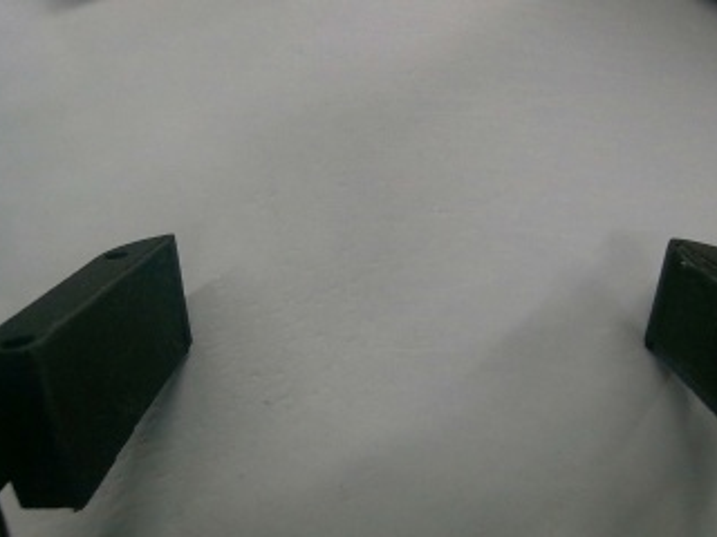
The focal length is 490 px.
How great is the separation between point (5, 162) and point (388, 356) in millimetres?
100

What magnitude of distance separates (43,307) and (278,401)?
4.3cm

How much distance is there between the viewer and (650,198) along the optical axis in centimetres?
11.1

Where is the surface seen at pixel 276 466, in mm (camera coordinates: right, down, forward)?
(-15, 36, 88)

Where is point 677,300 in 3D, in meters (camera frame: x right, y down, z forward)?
(0.054, 0.005, 0.078)

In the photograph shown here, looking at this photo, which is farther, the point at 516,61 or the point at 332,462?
the point at 516,61

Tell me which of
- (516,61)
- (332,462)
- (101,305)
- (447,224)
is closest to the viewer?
(101,305)

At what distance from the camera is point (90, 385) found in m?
0.064

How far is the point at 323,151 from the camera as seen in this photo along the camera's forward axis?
0.117 m

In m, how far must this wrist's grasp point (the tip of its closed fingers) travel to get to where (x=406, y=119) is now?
0.045

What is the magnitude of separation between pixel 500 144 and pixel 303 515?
0.092m

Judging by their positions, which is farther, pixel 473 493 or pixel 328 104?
pixel 328 104

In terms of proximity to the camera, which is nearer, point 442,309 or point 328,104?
point 442,309

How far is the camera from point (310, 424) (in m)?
0.091

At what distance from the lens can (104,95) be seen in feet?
0.410

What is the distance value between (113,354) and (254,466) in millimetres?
34

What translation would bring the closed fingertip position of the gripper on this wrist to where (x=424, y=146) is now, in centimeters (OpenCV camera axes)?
(-0.1, -3.6, 0.6)

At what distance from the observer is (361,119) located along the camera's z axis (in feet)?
0.397

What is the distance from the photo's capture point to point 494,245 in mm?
106

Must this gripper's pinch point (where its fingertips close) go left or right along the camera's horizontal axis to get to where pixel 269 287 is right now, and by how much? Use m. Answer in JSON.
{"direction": "left", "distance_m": 0.035}

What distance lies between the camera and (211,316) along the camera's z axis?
0.328 ft

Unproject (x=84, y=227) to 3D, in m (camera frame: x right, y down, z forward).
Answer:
(-0.060, -0.009, 0.109)

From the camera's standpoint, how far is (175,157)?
0.383 feet

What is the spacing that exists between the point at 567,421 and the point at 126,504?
81 millimetres

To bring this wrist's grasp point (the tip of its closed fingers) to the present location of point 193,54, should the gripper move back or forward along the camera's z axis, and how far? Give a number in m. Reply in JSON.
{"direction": "forward", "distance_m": 0.019}

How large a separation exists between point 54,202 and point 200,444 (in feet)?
0.213

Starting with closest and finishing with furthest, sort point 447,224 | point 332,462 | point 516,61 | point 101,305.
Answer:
point 101,305
point 332,462
point 447,224
point 516,61
